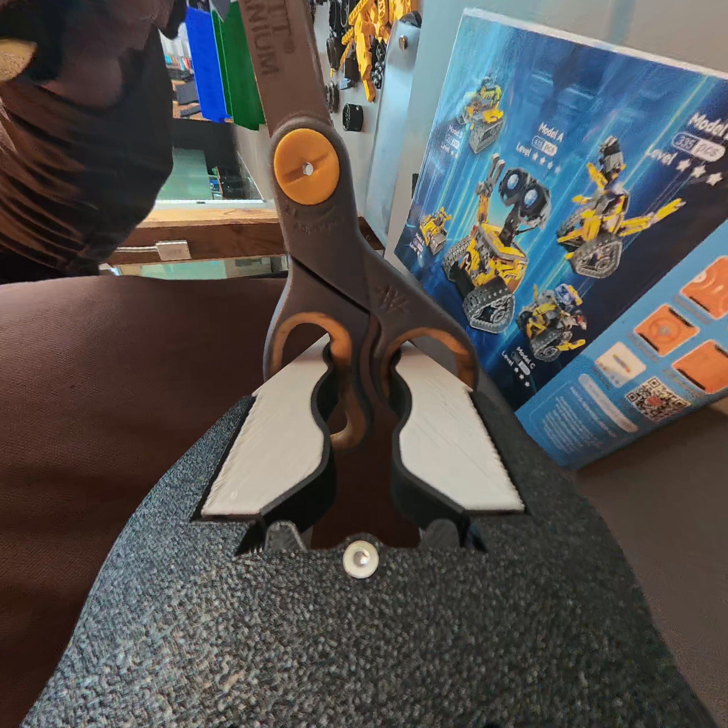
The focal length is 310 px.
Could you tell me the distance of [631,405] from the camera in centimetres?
10.9

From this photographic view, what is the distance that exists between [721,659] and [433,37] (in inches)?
12.00

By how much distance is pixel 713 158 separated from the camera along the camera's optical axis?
8.2 centimetres

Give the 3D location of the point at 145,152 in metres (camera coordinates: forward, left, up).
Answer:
(0.219, 0.157, 0.151)

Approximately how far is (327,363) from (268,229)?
5.049 feet

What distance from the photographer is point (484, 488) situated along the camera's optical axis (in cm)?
6.8

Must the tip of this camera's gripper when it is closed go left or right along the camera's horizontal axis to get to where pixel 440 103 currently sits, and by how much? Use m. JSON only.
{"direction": "right", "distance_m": 0.043}

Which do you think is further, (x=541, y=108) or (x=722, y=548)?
(x=541, y=108)

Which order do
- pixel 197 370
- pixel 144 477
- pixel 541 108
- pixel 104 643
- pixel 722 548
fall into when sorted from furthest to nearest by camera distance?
pixel 197 370
pixel 144 477
pixel 541 108
pixel 722 548
pixel 104 643

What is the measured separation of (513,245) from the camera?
145 millimetres

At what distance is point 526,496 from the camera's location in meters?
0.066

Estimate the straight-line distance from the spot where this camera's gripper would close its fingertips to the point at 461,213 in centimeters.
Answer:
9.2

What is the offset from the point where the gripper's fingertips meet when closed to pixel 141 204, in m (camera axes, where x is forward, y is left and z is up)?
(0.121, 0.198, 0.129)

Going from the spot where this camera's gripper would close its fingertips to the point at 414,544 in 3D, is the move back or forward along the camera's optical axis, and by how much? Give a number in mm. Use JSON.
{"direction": "forward", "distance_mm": 72}

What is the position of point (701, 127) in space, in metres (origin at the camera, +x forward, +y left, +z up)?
(0.083, -0.092, 0.065)

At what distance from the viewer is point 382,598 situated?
0.047 m

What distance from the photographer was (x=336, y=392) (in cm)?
11.1

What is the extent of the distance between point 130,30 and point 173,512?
0.207m

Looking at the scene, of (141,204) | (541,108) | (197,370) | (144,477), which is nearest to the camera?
(541,108)

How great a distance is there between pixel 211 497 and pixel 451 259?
175 mm

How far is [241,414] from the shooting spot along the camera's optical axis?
87mm

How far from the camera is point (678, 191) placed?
89mm

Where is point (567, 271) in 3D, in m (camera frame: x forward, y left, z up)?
(0.123, -0.082, 0.037)

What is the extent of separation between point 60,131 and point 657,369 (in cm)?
31.3

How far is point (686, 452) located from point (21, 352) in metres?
0.337

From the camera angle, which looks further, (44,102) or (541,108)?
(44,102)

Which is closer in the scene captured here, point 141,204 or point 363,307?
point 363,307
